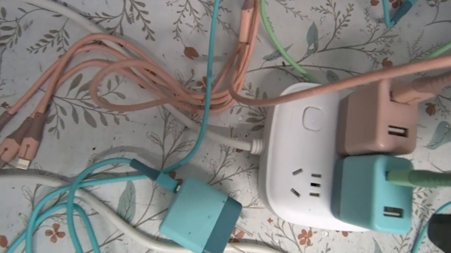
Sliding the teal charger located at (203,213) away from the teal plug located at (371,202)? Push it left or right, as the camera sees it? left
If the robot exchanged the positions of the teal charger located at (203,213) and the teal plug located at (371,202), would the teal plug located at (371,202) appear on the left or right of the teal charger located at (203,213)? left
